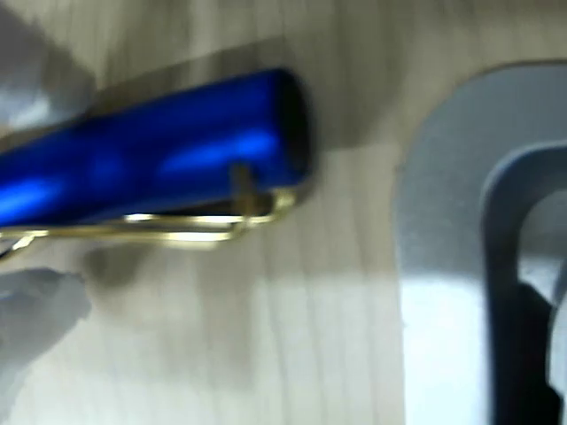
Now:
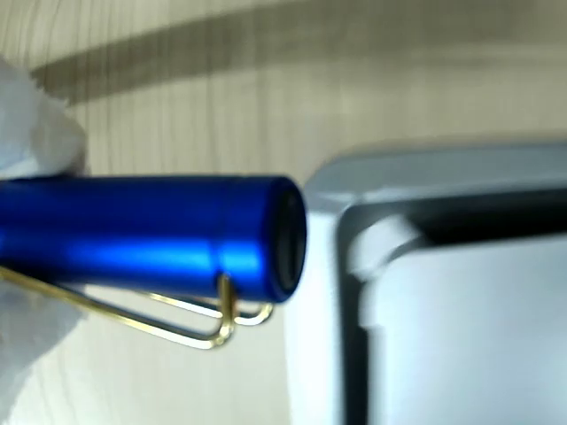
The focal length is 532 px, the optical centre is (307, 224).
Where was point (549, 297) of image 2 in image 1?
out of view
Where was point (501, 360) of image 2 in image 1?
out of view
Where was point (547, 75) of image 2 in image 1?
out of view
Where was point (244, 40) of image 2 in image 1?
out of view
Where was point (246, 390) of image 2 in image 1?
out of view
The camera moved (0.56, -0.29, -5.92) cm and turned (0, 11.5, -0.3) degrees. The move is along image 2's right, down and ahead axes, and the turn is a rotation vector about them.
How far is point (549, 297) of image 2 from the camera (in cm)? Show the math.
In image 1: out of view, so can't triangulate
Depth by eye ≈ 9.8 cm
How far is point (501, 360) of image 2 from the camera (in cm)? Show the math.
In image 1: out of view, so can't triangulate
Depth by eye ≈ 9.9 cm
